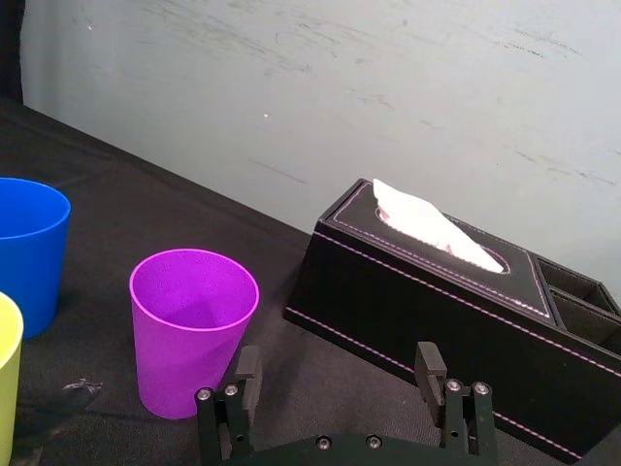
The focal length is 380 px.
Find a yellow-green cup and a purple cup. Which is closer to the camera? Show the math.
Yellow-green cup: at (12, 324), depth ~ 14.8 cm
Purple cup: at (195, 298), depth ~ 23.1 cm
Depths: 14.8 < 23.1
Closer to the camera: yellow-green cup
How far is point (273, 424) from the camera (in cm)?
23.2
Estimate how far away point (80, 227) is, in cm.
33.3
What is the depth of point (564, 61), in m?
0.509
